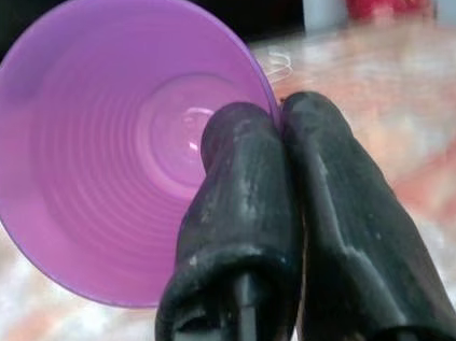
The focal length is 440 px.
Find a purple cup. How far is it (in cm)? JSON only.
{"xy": [106, 93], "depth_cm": 13.2}
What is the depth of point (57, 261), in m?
0.110
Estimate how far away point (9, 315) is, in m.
0.324
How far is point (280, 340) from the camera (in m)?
0.071
